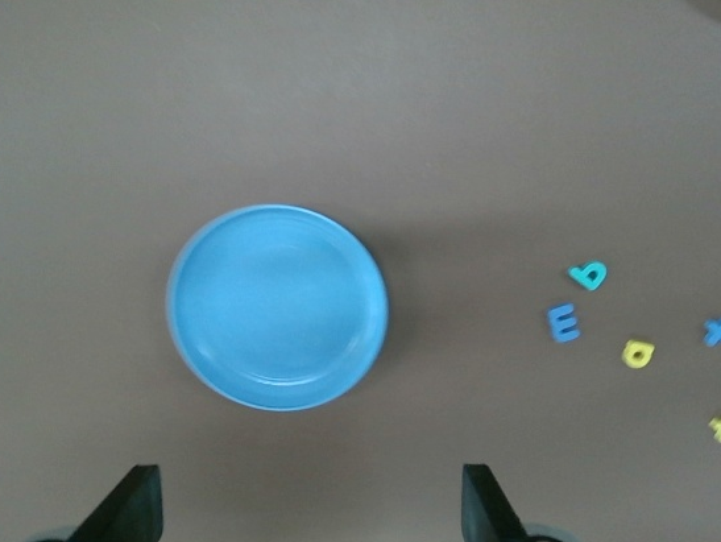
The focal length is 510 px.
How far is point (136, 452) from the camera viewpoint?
519mm

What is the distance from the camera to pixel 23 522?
0.533 m

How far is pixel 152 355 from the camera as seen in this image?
1.626ft

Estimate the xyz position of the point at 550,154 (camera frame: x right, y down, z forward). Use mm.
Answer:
(171, -104, 468)

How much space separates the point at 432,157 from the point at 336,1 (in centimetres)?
15.4

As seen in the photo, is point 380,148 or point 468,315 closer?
point 380,148

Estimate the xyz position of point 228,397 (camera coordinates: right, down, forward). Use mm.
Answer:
(-126, 121, 482)

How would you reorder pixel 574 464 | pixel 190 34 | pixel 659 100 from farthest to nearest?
pixel 574 464 → pixel 659 100 → pixel 190 34

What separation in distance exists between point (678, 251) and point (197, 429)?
1.657ft

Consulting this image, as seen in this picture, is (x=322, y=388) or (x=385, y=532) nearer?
(x=322, y=388)

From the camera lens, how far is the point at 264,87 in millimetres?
444

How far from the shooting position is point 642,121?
464mm

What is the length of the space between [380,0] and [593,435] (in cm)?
47.1

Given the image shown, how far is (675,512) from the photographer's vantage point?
1.838ft

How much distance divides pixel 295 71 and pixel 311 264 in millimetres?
169

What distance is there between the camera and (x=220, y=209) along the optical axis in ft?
1.530

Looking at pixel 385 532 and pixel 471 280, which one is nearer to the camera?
pixel 471 280

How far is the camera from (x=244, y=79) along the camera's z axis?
0.442 m

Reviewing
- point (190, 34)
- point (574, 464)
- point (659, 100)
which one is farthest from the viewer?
point (574, 464)

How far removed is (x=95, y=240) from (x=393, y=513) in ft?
1.358

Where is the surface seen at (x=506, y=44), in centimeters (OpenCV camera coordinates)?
(12.5, -19.4, 44.4)

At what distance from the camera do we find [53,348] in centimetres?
49.0

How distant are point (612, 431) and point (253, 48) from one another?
1.686 ft
